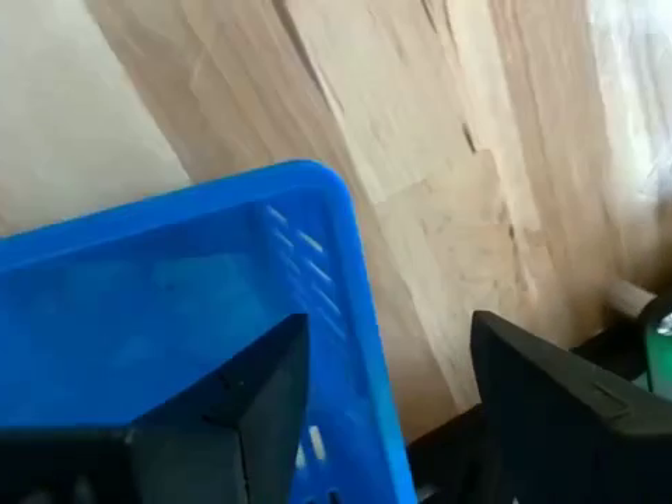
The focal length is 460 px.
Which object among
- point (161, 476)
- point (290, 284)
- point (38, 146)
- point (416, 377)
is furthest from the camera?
point (416, 377)

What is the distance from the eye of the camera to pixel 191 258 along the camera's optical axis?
0.137 m

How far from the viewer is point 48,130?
118 mm

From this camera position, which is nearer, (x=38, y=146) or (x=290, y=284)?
(x=38, y=146)

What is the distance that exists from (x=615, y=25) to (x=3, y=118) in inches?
6.94

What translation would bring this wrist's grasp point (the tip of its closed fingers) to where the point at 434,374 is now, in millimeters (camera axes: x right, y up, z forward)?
(24, -29, 71)

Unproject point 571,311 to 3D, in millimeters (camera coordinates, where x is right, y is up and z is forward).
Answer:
(97, -24, 184)

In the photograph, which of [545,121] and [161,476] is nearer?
[161,476]

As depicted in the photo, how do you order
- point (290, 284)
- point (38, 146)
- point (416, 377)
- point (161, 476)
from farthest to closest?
point (416, 377) → point (290, 284) → point (38, 146) → point (161, 476)

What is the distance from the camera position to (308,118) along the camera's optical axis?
0.131 meters

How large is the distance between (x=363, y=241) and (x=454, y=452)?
100 millimetres

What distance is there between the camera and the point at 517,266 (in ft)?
0.553

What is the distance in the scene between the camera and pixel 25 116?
0.380 feet

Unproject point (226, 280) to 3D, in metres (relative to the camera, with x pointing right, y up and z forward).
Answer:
(-0.034, -0.009, 0.142)

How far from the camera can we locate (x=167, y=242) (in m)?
0.134

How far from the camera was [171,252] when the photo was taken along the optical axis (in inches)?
5.32

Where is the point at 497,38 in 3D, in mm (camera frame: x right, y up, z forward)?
(48, 64, 134)

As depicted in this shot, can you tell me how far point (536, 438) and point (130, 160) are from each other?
0.381ft

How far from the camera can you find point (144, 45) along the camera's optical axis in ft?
0.378

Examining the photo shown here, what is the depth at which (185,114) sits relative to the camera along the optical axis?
0.123 metres

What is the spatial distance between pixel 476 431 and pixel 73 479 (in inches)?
6.97

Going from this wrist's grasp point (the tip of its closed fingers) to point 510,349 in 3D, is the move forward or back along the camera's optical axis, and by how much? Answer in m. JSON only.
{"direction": "back", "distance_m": 0.025}

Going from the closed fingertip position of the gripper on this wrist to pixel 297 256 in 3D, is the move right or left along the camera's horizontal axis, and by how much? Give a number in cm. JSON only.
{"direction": "left", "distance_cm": 2.7}

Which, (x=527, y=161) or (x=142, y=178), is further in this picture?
(x=527, y=161)

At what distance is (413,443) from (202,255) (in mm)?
119

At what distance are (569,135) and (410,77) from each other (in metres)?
0.061

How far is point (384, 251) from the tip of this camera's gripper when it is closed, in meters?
0.049
